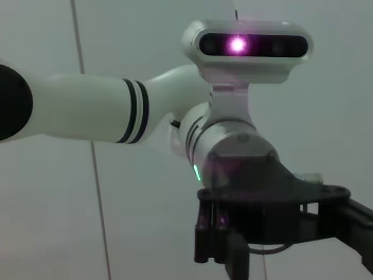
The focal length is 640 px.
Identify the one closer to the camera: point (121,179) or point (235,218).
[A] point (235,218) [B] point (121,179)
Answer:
A
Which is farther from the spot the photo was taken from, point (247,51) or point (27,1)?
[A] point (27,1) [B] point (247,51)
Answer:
A
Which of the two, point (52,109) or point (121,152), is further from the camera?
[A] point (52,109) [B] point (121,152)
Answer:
B
